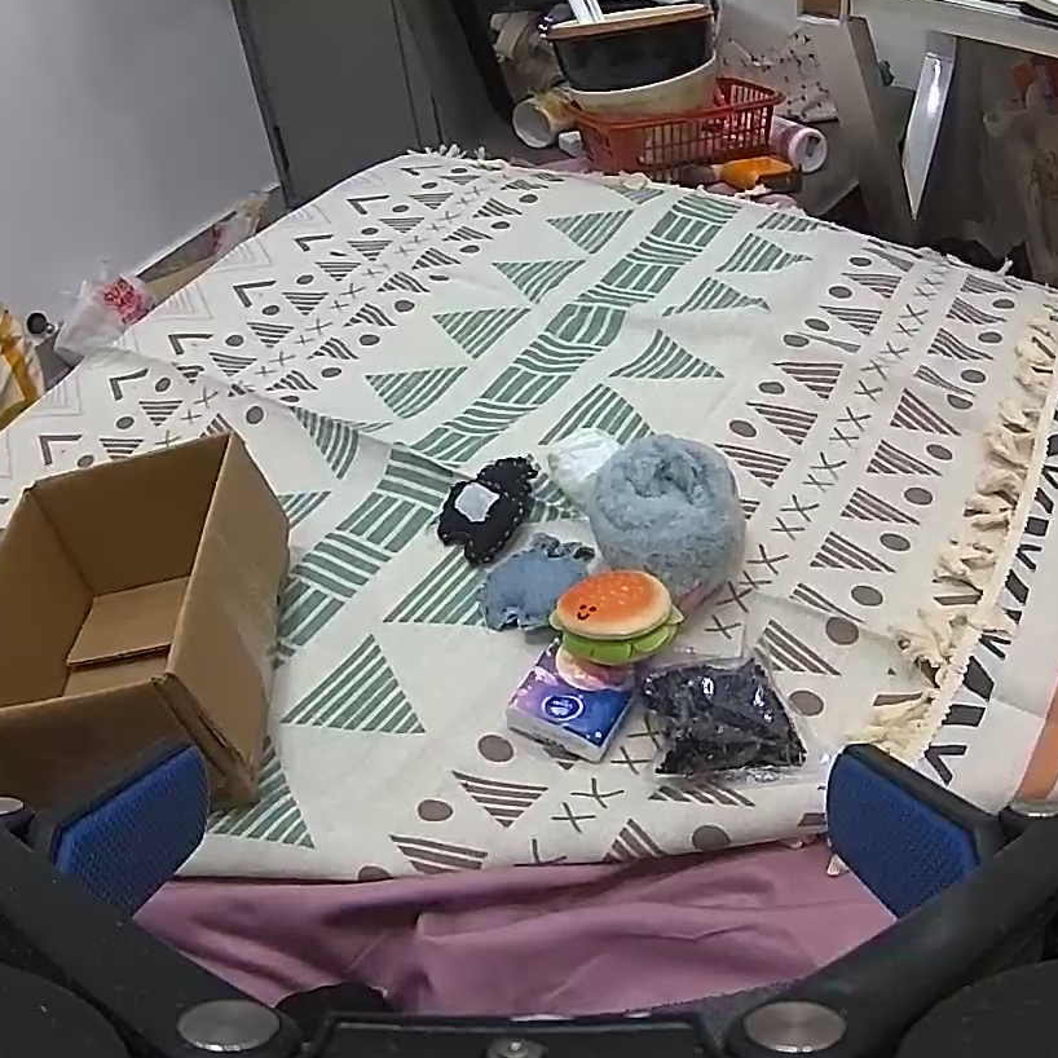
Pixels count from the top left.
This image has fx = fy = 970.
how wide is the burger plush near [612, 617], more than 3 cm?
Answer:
yes
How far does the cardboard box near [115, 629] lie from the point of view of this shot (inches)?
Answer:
22.3 in
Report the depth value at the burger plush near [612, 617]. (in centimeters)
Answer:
44.6 cm
